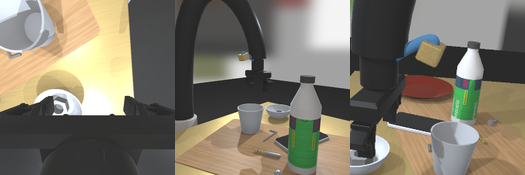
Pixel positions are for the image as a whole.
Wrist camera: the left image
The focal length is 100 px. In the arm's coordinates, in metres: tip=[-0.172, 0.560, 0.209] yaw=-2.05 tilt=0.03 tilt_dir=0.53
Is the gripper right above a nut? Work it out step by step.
Nut: at (63, 103)
Where the gripper would land: (89, 81)
Offset right in the image ≈ -0.057 m
Offset up in the image ≈ -0.045 m
Image right, in the arm's axes = (cos(yaw), sin(yaw)) = (cos(-2.05), sin(-2.05)) = (-0.461, -0.887)
Image up, in the arm's axes = (-sin(yaw), cos(yaw)) = (0.887, -0.461)
Move = offset right × image right + offset up × image up = -0.057 × (-0.461, -0.887) + (-0.045) × (0.887, -0.461) = (-0.014, 0.071) m
Target = tip + move = (-0.172, 0.560) + (-0.014, 0.071) = (-0.186, 0.631) m
Distance to move = √((-0.014)² + 0.071²) = 0.072 m
Lined up (within 0.02 m)? 0.072 ≥ 0.02, so no
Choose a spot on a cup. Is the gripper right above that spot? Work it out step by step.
Cup: at (25, 25)
Where the gripper would land: (89, 81)
Offset right in the image ≈ -0.124 m
Offset up in the image ≈ 0.109 m
Image right, in the arm's axes = (cos(yaw), sin(yaw)) = (cos(-2.05), sin(-2.05)) = (-0.461, -0.887)
Image up, in the arm's axes = (-sin(yaw), cos(yaw)) = (0.887, -0.461)
Move = offset right × image right + offset up × image up = -0.124 × (-0.461, -0.887) + 0.109 × (0.887, -0.461) = (0.154, 0.060) m
Target = tip + move = (-0.172, 0.560) + (0.154, 0.060) = (-0.018, 0.620) m
Distance to move = √(0.154² + 0.060²) = 0.165 m
Lined up (within 0.02 m)? 0.165 ≥ 0.02, so no
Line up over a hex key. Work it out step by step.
Hex key: at (13, 56)
Where the gripper would land: (89, 81)
Offset right in the image ≈ -0.159 m
Offset up in the image ≈ 0.054 m
Image right, in the arm's axes = (cos(yaw), sin(yaw)) = (cos(-2.05), sin(-2.05)) = (-0.461, -0.887)
Image up, in the arm's axes = (-sin(yaw), cos(yaw)) = (0.887, -0.461)
Move = offset right × image right + offset up × image up = -0.159 × (-0.461, -0.887) + 0.054 × (0.887, -0.461) = (0.121, 0.116) m
Target = tip + move = (-0.172, 0.560) + (0.121, 0.116) = (-0.051, 0.676) m
Distance to move = √(0.121² + 0.116²) = 0.168 m
Lined up already (within 0.02 m)? 0.168 ≥ 0.02, so no
